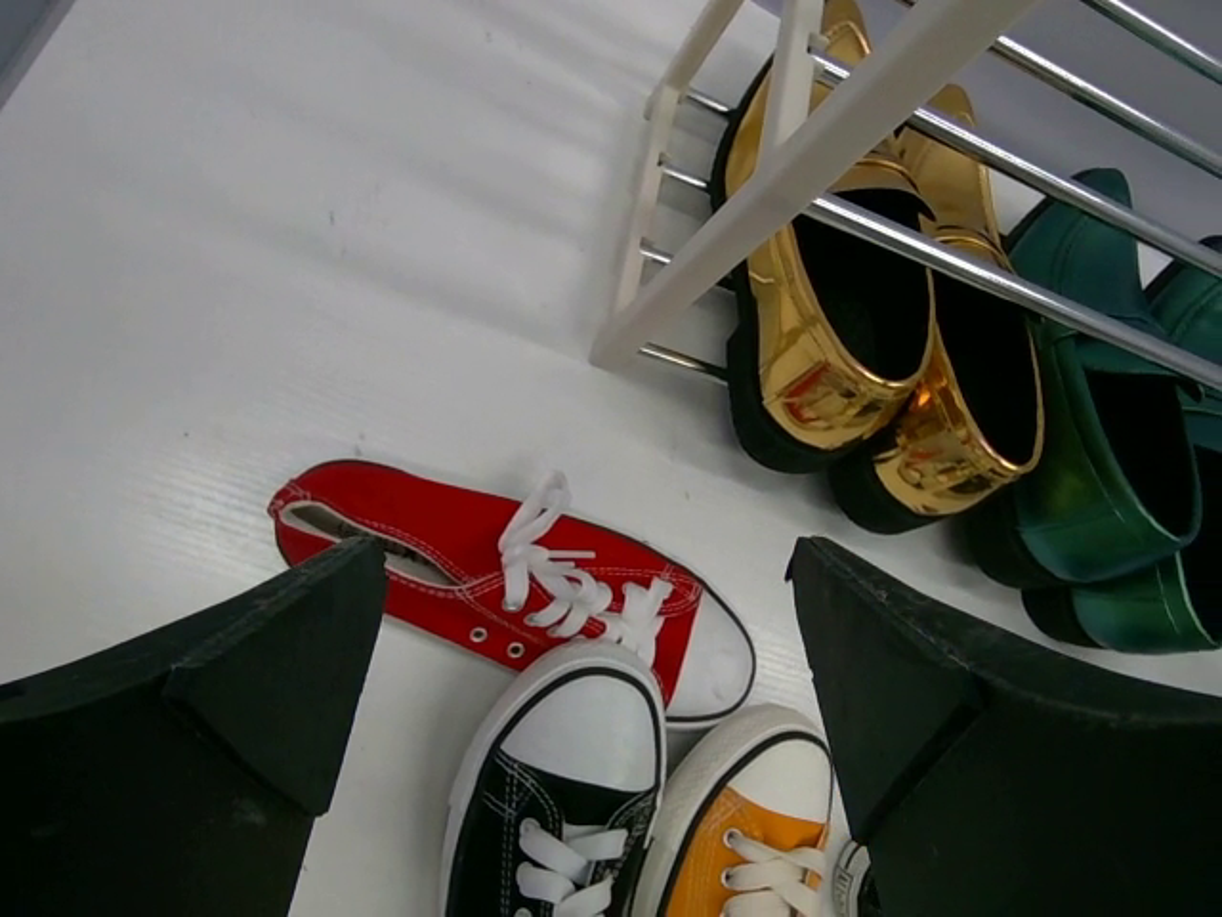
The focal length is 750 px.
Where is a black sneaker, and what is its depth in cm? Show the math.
Location: (554, 801)
Edge pixels: (457, 779), (663, 779)
Span in the image = 663 − 457 = 206 px
True span ≈ 9.1 cm
Distance from the camera = focal length × true span ÷ span in the image = 750 × 9.1 ÷ 206 = 33.1 cm
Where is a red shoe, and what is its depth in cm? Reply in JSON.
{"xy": [485, 572], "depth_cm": 32.7}
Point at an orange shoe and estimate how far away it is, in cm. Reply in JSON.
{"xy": [739, 835], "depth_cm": 34.5}
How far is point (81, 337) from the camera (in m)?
0.342
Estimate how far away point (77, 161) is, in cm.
35.5
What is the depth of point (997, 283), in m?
0.285
